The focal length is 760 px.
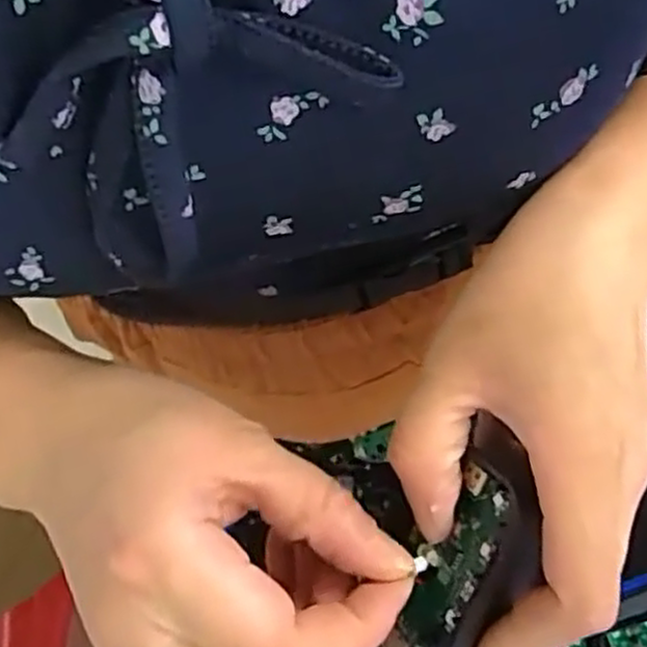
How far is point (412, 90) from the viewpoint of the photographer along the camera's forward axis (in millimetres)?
185

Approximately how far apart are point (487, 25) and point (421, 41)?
0.016 metres

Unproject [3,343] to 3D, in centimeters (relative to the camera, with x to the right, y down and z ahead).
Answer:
(-9.2, 0.5, 24.7)

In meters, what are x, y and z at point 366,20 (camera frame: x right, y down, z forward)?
(0.011, -0.071, 0.175)

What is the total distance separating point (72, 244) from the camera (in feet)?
0.696

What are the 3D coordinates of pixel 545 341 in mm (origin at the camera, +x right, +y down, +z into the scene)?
(59, 4, 192)

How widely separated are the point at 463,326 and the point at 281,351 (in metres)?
0.149

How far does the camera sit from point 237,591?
18.8 centimetres

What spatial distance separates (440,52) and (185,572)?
13.7 centimetres

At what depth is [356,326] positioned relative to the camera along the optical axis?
1.113 feet

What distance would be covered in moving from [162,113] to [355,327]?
6.99 inches

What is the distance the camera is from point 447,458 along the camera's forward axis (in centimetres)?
20.6

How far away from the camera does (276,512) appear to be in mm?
215

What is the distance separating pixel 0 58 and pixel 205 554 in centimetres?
12.0

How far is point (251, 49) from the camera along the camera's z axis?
0.170 meters

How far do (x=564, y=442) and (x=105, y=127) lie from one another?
133 millimetres

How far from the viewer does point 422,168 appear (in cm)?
20.2

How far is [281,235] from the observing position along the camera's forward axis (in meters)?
0.221
